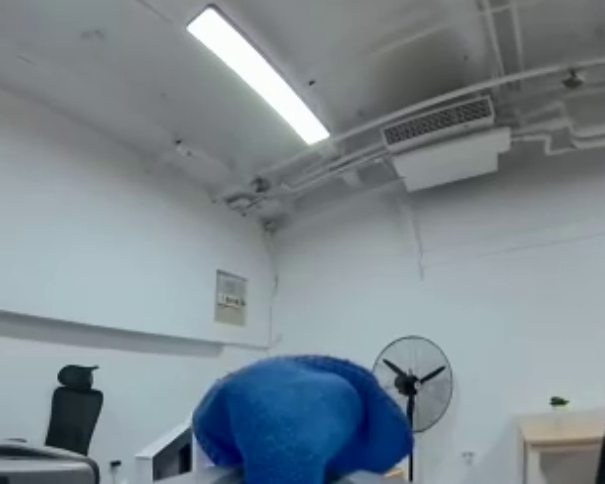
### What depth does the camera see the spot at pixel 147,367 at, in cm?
Around 217.3 cm.

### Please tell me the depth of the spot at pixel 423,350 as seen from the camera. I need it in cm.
Around 223.4 cm.

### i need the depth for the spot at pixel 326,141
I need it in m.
Around 2.602 m.

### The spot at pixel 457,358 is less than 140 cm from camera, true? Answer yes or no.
No.

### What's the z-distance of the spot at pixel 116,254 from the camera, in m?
Around 2.183 m.

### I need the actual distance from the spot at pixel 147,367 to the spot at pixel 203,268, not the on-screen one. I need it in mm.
Around 1116 mm.

